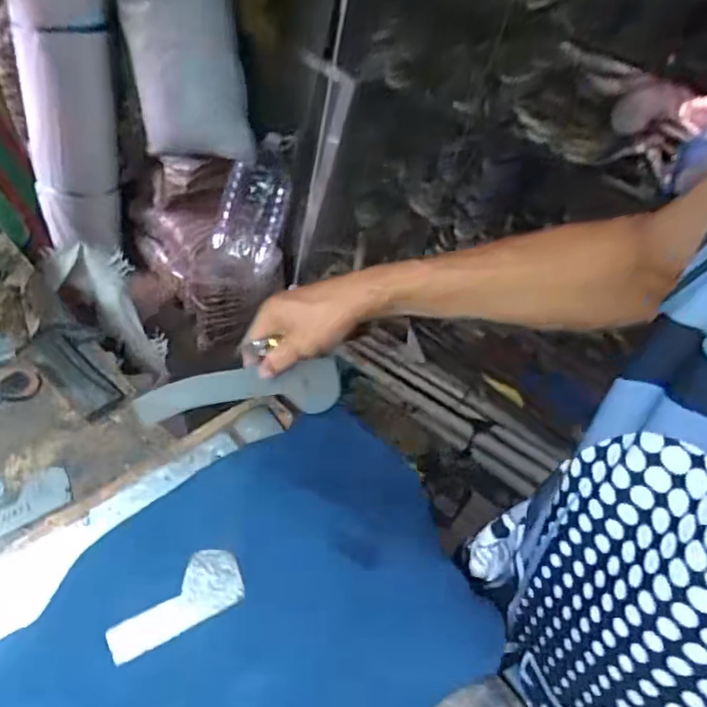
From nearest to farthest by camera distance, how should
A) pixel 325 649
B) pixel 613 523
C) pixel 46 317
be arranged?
pixel 613 523 < pixel 325 649 < pixel 46 317

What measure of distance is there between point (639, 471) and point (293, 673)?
33.6cm

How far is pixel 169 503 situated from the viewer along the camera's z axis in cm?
55.6

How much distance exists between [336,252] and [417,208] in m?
0.332

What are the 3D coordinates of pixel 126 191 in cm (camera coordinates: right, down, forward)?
(-88.4, -60.7, 226.2)

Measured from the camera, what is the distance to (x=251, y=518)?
0.556m

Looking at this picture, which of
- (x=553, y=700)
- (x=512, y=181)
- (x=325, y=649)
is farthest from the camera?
(x=512, y=181)

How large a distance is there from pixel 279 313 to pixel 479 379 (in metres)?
1.349

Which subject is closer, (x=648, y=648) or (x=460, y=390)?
(x=648, y=648)

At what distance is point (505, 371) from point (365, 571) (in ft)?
4.541

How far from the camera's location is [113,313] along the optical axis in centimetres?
108.8

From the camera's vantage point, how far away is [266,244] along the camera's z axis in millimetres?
1869

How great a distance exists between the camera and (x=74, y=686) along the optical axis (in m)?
0.446

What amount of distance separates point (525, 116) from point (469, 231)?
12.49 inches

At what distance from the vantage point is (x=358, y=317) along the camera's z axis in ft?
1.790

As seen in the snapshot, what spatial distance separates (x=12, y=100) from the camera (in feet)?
7.232

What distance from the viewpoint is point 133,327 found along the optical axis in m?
1.102

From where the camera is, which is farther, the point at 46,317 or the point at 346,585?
the point at 46,317

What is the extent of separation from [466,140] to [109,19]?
1.091m

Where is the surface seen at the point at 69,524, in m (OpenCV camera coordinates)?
(-0.290, 0.175, 0.547)

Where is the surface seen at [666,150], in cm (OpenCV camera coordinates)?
(64.5, -41.5, 154.6)

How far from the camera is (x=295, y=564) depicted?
53.8 centimetres

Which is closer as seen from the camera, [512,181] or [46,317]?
[46,317]
